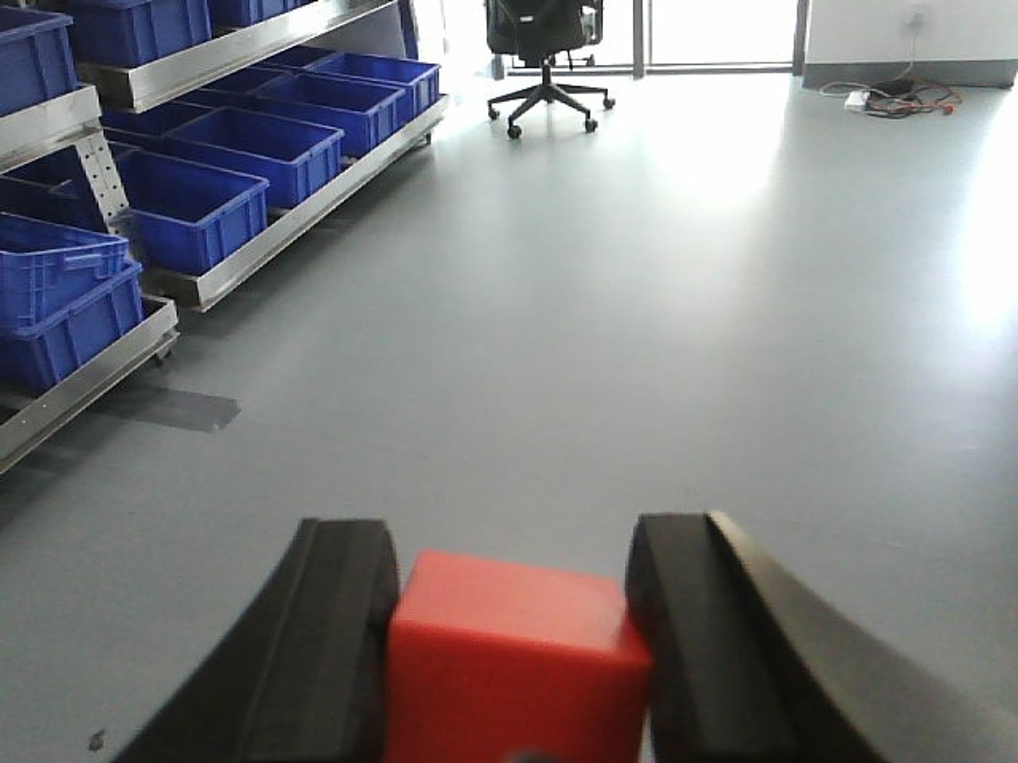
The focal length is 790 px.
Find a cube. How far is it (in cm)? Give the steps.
Pixel: (516, 660)
Edge pixels: (387, 655), (650, 663)
Span in the image = sqrt((650 - 387)^2 + (663 - 655)^2) = 263 px
Real span ≈ 3.2 cm
Depth = focal length * real span / span in the image = 790 * 3.2 / 263 = 9.6 cm
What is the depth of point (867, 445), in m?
1.642
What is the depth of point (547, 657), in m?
0.096
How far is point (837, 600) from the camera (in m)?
1.320
